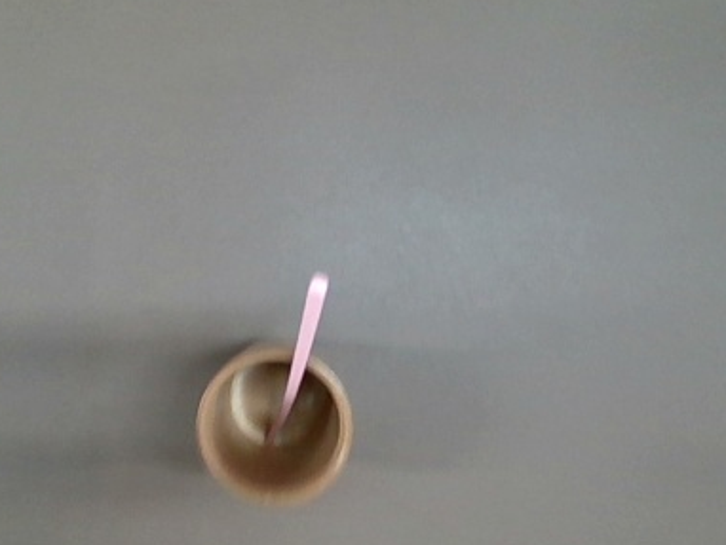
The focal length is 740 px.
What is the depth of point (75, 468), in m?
0.507
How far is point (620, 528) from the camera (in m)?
0.522
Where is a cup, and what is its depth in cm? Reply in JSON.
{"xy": [287, 469], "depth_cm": 43.9}
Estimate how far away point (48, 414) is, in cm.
50.3
